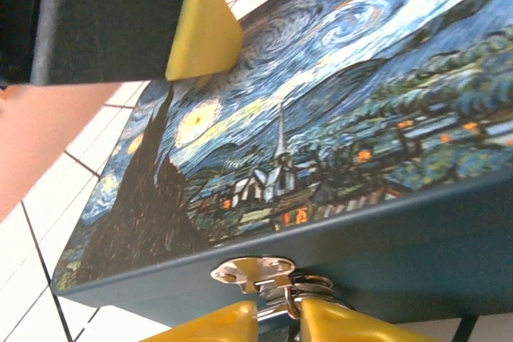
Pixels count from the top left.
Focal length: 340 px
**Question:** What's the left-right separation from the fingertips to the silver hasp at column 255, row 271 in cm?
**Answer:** 0.6 centimeters to the left

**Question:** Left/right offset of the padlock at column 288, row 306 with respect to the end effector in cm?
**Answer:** 0.3 centimeters to the right

